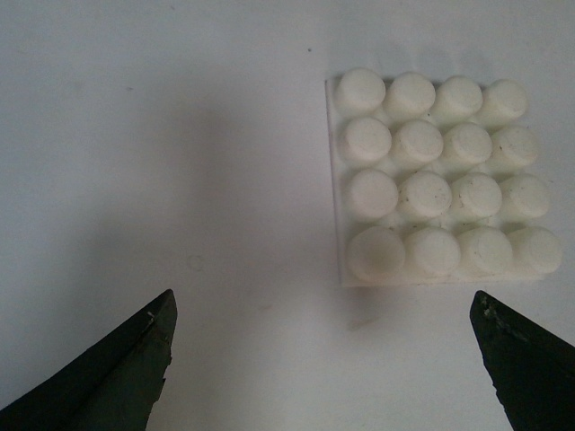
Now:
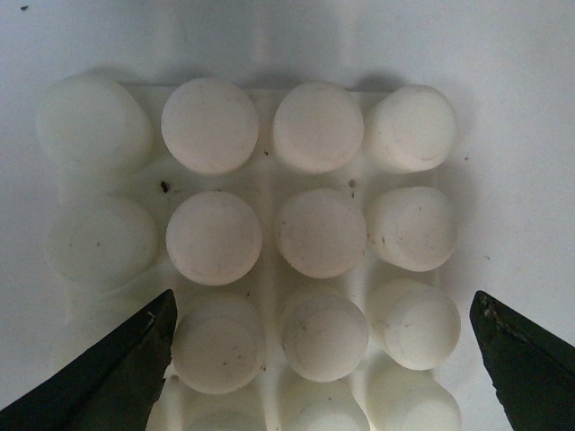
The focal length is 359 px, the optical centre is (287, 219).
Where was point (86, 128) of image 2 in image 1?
[370, 77]
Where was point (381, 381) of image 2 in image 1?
[517, 223]
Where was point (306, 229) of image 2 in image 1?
[474, 128]
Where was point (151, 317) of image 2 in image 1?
on the gripper
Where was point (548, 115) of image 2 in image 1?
out of view
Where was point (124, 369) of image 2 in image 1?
on the gripper
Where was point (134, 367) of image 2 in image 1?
on the gripper
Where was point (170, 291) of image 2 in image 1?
on the gripper
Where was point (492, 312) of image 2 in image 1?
on the gripper
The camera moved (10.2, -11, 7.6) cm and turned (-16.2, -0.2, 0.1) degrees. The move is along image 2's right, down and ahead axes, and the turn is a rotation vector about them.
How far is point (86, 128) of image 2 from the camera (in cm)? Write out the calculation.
In image 1: (370, 77)
Lens distortion: small
Without the rotation = (370, 77) rotated by (16.2, 0.2, -0.1) degrees = (386, -60)
Parallax in x = 386 - 86 = 300 px
Pixels from centre = 386 - 287 = 99 px
Depth = (focal length · move right - pixels from centre · move ahead) / parallax = (359 · 10.2 - 99 · 7.6) / 300 = (3661.8 - 752.4) / 300 = 2909.4 / 300 = 9.7 cm
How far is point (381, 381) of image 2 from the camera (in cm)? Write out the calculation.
In image 1: (517, 223)
Lens distortion: small
Without the rotation = (517, 223) rotated by (16.2, 0.2, -0.1) degrees = (528, 118)
Parallax in y = 118 - 381 = -263 px
Pixels from centre = 118 - 219 = -101 px
Depth = (focal length · move down - pixels from centre · move ahead) / parallax = (359 · (-11) - (-101) · 7.6) / (-263) = (-3949 - (-767.6)) / (-263) = -3181.4 / (-263) = 12.1 cm
